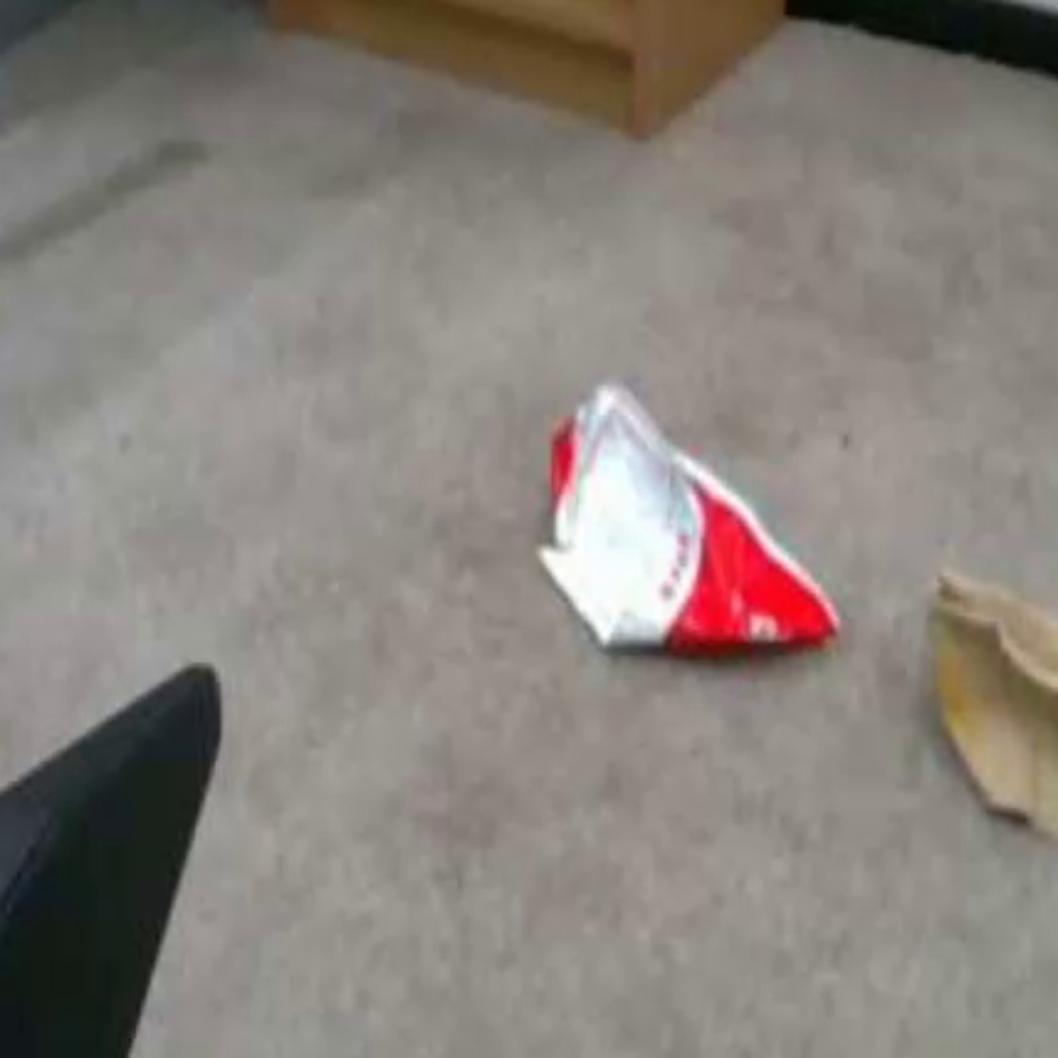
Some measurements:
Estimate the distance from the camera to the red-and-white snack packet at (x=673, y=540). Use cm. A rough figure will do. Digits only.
58
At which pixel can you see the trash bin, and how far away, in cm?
Not visible
